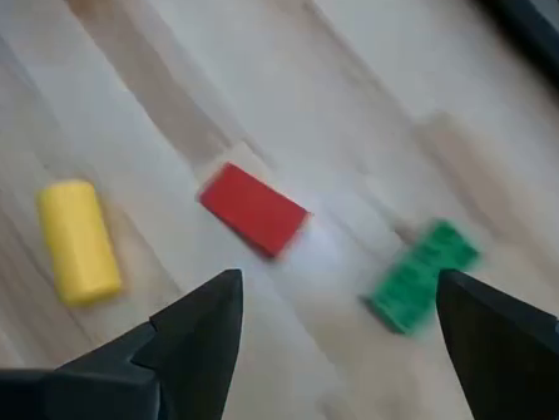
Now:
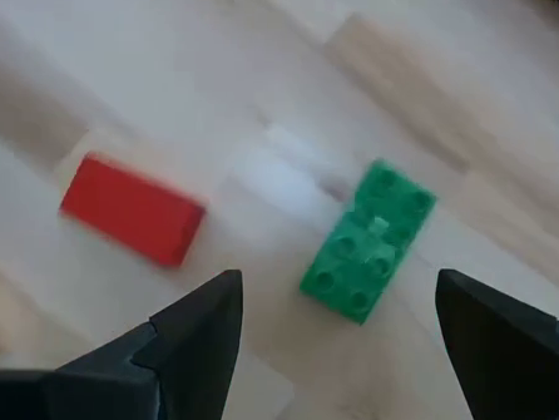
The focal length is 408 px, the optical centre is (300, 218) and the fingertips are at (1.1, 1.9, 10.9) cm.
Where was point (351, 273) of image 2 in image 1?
[408, 295]
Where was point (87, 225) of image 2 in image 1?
[214, 214]
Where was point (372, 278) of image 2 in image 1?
[422, 300]
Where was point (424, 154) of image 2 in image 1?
[475, 222]
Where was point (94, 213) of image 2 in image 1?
[222, 207]
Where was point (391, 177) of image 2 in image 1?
[450, 232]
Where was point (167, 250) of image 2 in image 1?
[275, 244]
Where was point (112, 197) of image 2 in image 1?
[242, 198]
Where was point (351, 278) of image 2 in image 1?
[407, 298]
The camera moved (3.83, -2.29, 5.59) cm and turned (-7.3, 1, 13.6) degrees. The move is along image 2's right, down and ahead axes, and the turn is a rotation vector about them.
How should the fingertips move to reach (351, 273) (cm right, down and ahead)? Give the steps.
In image 1: (408, 295)
Lens distortion: small
With the camera's turn undone = (408, 295) rotated by (7.3, -1, -13.6) degrees = (408, 216)
Disparity in x = 408 − 351 = 57 px
Pixels from centre = 408 − 300 = 108 px
Depth = (focal length × move right − pixels from centre × move ahead) ÷ disparity = (408 × 3.83 − 108 × 5.59) ÷ 57 = (1562.64 − 603.72) ÷ 57 = 958.92 ÷ 57 = 16.8 cm
Right of the camera = (x − centre x) × depth ÷ focal length = (351 − 300) × 16.8 ÷ 408 = 2.1 cm
Down from the camera = (y − centre y) × depth ÷ focal length = (273 − 218) × 16.8 ÷ 408 = 2.3 cm
Offset = (right, down, depth) − fingertips = (2.1, 2.3, 16.8) − (1.1, 1.9, 10.9) = (1.0, 0.4, 5.9) cm
Is that point where the fingertips would close? no
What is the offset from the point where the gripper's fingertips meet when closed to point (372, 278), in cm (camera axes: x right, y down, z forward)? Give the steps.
In image 1: (422, 300)
Lens distortion: small
With the camera's turn undone = (422, 300) rotated by (7.3, -1, -13.6) degrees = (422, 218)
Disparity in y = 218 − 278 = -60 px
Pixels from centre = 218 − 218 = 0 px
Depth = (focal length × move down − pixels from centre × move ahead) ÷ disparity = (408 × (-2.29) − 0 × 5.59) ÷ (-60) = (-934.32 − 0) ÷ (-60) = -934.32 ÷ (-60) = 15.6 cm
Right of the camera = (x − centre x) × depth ÷ focal length = (372 − 300) × 15.6 ÷ 408 = 2.8 cm
Down from the camera = (y − centre y) × depth ÷ focal length = (278 − 218) × 15.6 ÷ 408 = 2.3 cm
Offset = (right, down, depth) − fingertips = (2.8, 2.3, 15.6) − (1.1, 1.9, 10.9) = (1.7, 0.4, 4.7) cm
Is that point where the fingertips would close? no
